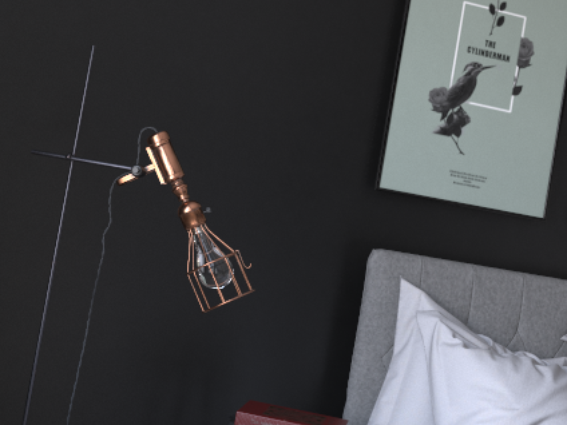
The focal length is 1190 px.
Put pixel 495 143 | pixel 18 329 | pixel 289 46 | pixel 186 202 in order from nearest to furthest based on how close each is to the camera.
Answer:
pixel 186 202
pixel 18 329
pixel 289 46
pixel 495 143

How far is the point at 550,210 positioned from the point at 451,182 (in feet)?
1.69

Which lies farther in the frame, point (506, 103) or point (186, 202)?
point (506, 103)

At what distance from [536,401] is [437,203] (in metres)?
0.96

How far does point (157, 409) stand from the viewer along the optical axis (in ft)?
14.5

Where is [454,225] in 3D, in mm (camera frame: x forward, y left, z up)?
(4822, -685, -48)

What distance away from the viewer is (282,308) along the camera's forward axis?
457 cm

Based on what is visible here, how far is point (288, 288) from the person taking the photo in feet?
15.0

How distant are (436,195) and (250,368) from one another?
1.00 metres

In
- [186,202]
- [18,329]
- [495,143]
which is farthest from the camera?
[495,143]

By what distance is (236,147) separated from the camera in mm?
4455

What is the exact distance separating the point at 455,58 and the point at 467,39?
93mm

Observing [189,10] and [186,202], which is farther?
[189,10]

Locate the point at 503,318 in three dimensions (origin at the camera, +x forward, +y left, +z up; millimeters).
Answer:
(4733, -861, -413)

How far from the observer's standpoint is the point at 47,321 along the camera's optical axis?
13.9 ft

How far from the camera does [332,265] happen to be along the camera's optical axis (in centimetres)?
464

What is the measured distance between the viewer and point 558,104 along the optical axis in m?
4.91

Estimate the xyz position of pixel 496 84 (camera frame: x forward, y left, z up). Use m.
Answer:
(4.80, -0.86, 0.52)

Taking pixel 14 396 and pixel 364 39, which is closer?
pixel 14 396

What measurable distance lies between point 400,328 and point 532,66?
1.23 meters

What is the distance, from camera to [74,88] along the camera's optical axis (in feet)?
13.8

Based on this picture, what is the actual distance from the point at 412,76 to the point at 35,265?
1.63 meters

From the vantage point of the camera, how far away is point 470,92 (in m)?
4.76
